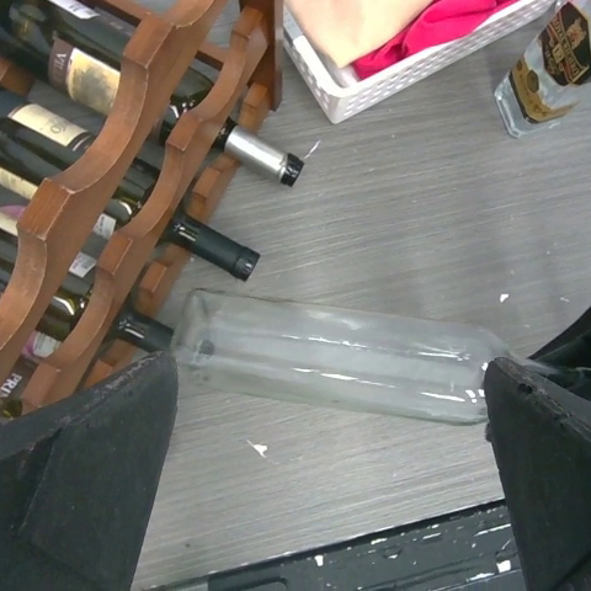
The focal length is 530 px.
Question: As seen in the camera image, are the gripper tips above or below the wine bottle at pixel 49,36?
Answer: The gripper tips appear below the wine bottle at pixel 49,36 in the camera image.

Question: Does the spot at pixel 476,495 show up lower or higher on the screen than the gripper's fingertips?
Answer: In the image, the spot at pixel 476,495 appears lower than the gripper's fingertips.

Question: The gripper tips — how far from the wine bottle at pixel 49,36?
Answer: Estimated at 17.1 inches.

